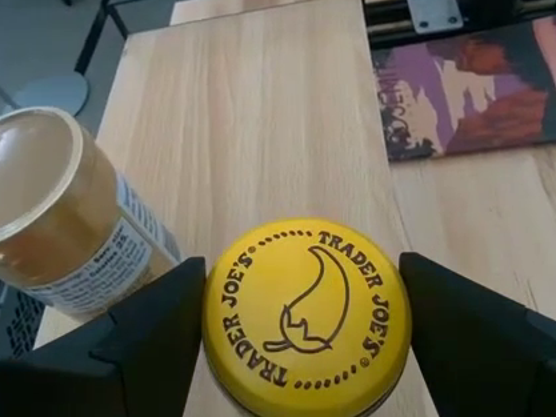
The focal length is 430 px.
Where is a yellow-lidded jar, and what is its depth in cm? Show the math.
Position in the image: (306, 323)
Edge pixels: (203, 324), (411, 324)
Span in pixels = 411 - 203 = 208 px
Actual span ≈ 4.5 cm
Depth = focal length × actual span / span in pixels = 430 × 4.5 / 208 = 9.3 cm
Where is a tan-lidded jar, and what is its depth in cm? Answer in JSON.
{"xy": [39, 216], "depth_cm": 12.8}
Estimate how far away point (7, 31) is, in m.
2.251
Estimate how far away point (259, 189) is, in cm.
25.2
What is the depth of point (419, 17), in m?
0.483
